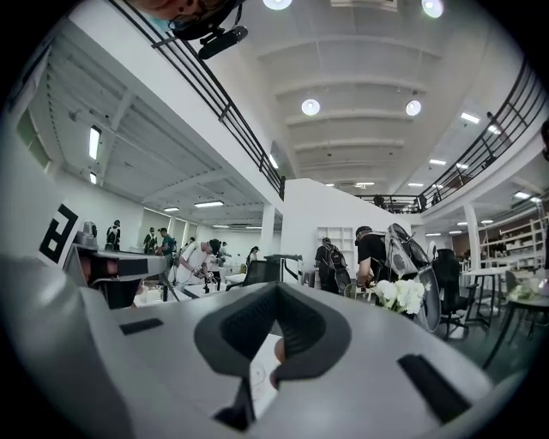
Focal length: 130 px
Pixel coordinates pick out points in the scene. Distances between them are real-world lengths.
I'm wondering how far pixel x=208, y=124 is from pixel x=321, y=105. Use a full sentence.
The distance separating pixel x=321, y=105 and pixel x=208, y=124 is roughly 15.7 ft.
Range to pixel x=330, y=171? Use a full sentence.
Seen from the camera, pixel x=330, y=171 lies at a depth of 24.7 ft.
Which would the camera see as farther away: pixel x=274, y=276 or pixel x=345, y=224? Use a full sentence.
In terms of distance to the camera, between pixel x=274, y=276 and pixel x=345, y=224 the larger belongs to pixel x=345, y=224.
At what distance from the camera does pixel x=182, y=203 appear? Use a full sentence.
Relative to the camera, pixel x=182, y=203 sits at a depth of 15.0 ft.
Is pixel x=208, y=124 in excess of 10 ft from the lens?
No.
